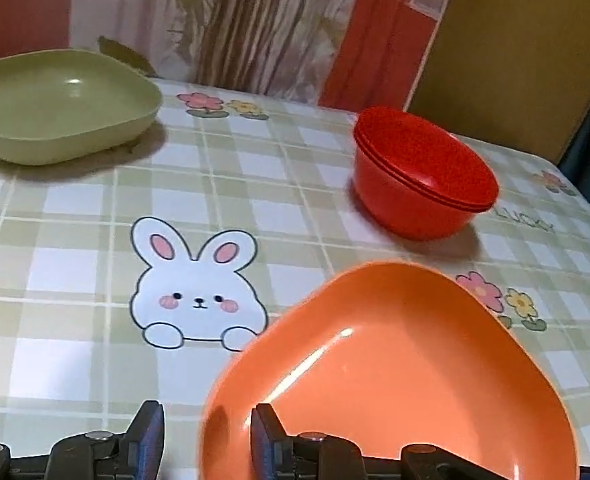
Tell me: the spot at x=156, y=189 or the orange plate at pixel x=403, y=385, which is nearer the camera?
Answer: The nearer to the camera, of the spot at x=156, y=189 and the orange plate at pixel x=403, y=385, is the orange plate at pixel x=403, y=385.
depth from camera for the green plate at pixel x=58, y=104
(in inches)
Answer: Along the camera's viewing axis, the green plate at pixel x=58, y=104 is 13.3 in out.
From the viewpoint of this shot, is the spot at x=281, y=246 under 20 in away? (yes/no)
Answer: Yes.
